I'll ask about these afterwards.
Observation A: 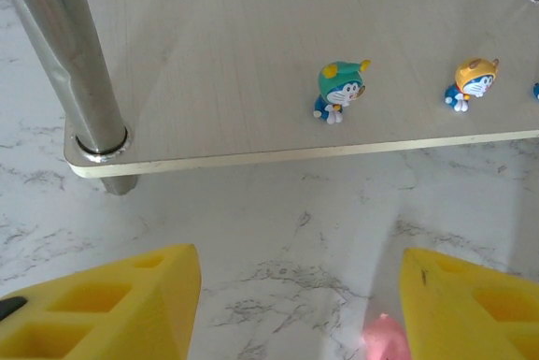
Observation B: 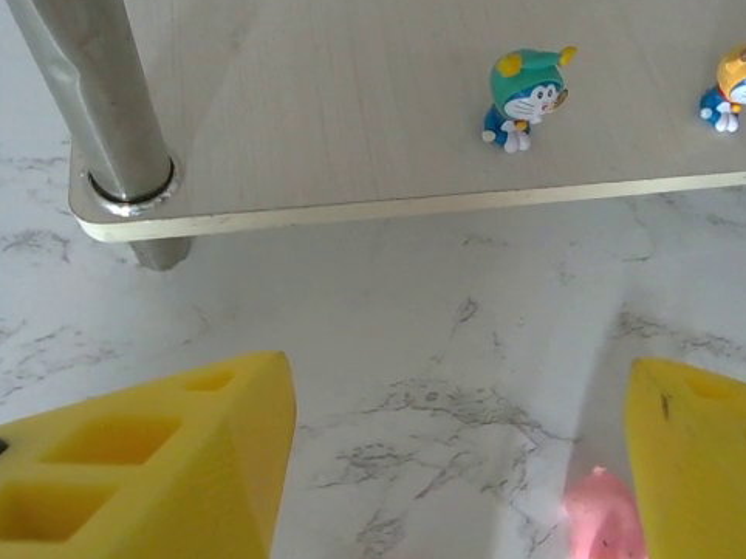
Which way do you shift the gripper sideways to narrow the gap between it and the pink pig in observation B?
right
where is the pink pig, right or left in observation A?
right
